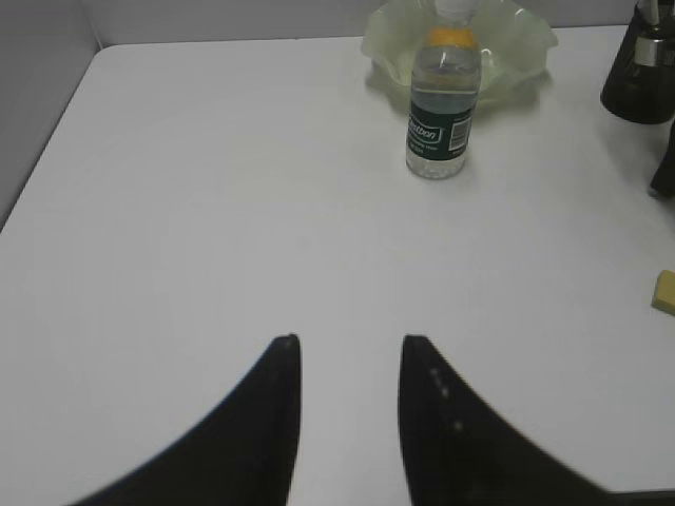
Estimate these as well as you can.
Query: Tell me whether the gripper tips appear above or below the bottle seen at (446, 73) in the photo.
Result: Below
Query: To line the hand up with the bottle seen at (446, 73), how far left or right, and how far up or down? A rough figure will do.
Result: Right: 3 inches, up: 2 inches
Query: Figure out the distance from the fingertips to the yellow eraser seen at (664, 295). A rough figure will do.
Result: 15 inches
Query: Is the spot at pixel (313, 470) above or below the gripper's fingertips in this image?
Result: Below
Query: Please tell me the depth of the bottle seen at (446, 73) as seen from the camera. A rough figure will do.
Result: 17 inches
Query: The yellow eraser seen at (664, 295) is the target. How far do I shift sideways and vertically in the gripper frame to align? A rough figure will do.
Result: Right: 10 inches, down: 4 inches
